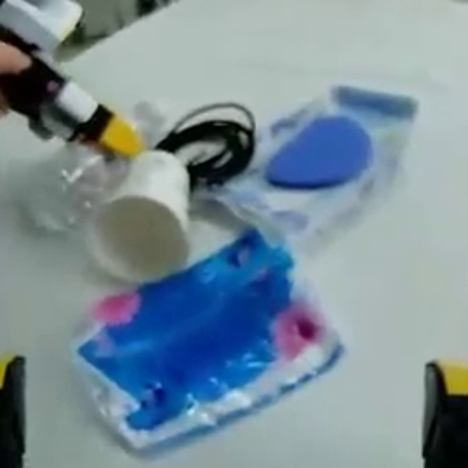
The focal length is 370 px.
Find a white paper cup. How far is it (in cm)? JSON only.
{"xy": [140, 228], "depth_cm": 22.8}
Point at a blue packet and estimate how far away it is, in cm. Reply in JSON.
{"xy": [183, 355], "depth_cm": 18.6}
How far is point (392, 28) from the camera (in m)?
0.565
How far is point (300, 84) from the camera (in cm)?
43.7
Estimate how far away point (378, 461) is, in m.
0.137
